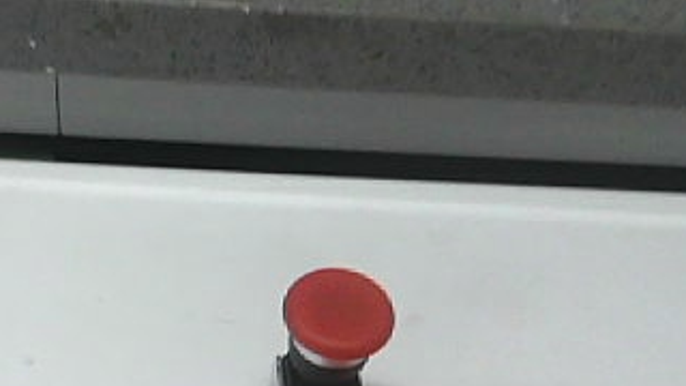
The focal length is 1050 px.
<question>Grasp planning: width of the dark red cap?
a. 1.9 cm b. 3.7 cm c. 7.3 cm</question>
<answer>b.</answer>
<question>what depth is the dark red cap at
a. 35.8 cm b. 58.3 cm c. 95.2 cm</question>
<answer>a.</answer>
